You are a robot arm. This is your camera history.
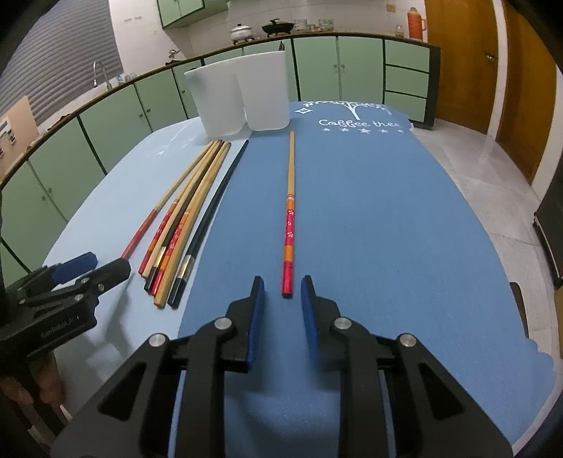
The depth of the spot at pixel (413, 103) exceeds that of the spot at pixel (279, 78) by 1036 millimetres.
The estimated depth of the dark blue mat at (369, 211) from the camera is 164 millimetres.
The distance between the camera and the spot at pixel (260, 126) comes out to 301 millimetres.
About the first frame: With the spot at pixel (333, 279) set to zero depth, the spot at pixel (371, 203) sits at 41 millimetres.
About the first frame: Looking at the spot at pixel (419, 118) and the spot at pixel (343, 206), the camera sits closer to the spot at pixel (343, 206).
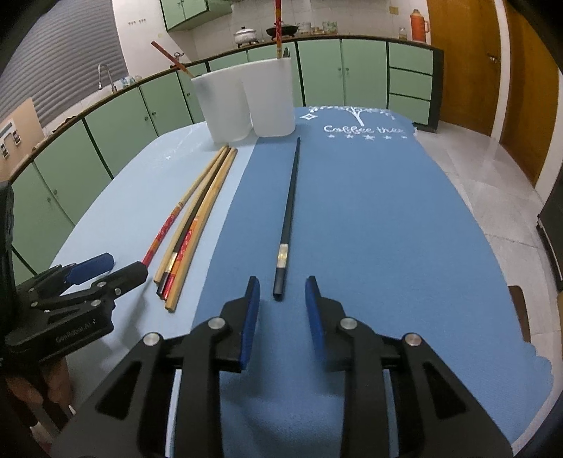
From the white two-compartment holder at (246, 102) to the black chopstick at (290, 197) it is 191 millimetres.
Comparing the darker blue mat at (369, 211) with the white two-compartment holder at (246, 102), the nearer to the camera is the darker blue mat.
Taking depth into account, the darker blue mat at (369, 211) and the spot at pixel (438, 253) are 70 millimetres apart.
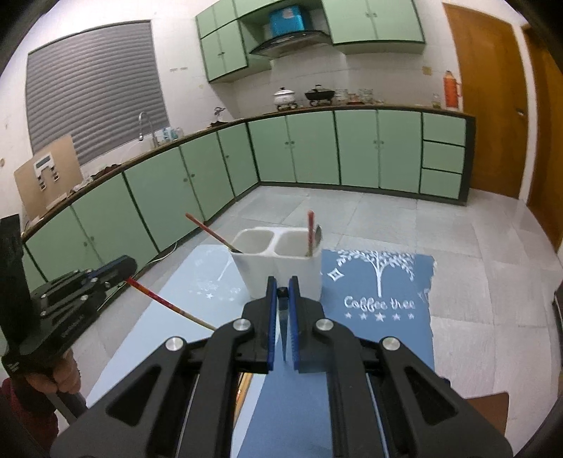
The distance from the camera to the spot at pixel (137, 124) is 1512 millimetres.
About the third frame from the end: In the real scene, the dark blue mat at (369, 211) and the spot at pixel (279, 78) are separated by 223 millimetres, point to point.
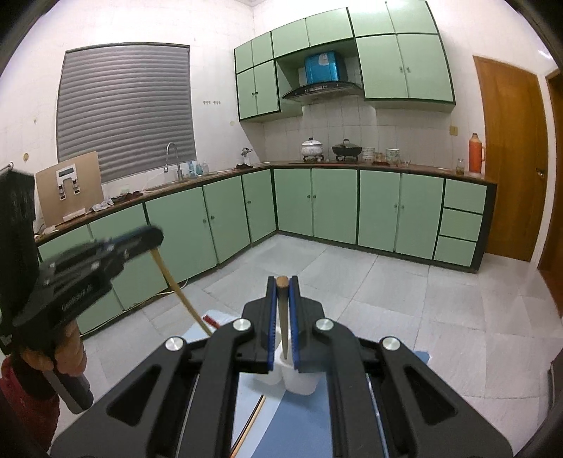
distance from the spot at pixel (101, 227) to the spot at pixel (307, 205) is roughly 1792 millimetres
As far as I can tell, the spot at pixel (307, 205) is 2110 millimetres from the camera.
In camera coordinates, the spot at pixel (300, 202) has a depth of 2152 millimetres.
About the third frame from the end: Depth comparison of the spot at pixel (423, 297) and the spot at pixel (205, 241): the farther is the spot at pixel (205, 241).
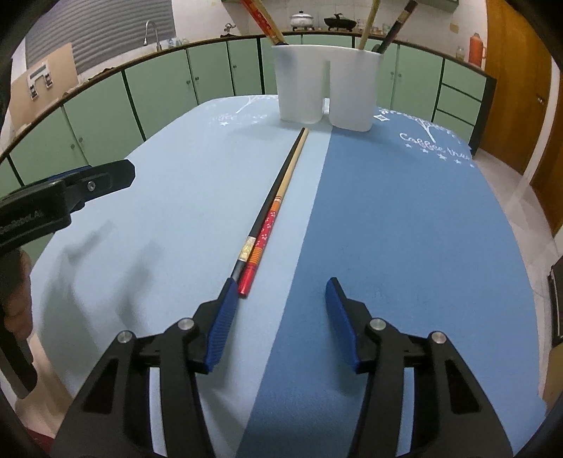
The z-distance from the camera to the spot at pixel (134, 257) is 149 millimetres.
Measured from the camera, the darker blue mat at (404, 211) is 167 millimetres away.
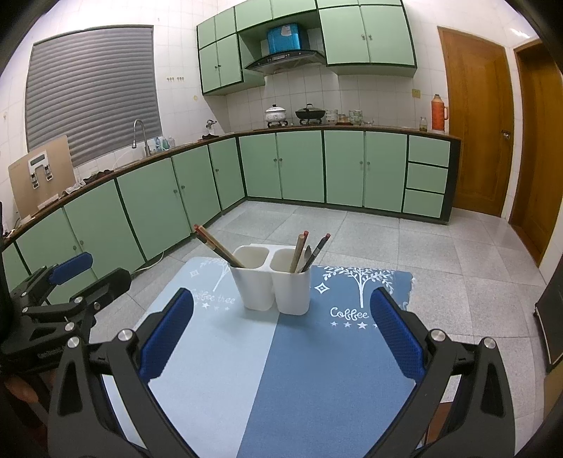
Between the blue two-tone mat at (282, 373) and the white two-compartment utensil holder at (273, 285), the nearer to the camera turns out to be the blue two-tone mat.
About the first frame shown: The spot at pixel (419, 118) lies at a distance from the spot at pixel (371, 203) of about 1843 millimetres.
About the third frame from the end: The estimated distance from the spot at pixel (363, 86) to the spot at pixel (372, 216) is 1130 millimetres.
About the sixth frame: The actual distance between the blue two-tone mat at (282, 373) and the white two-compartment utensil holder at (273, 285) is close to 164 millimetres.
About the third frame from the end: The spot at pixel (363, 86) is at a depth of 1415 millimetres.
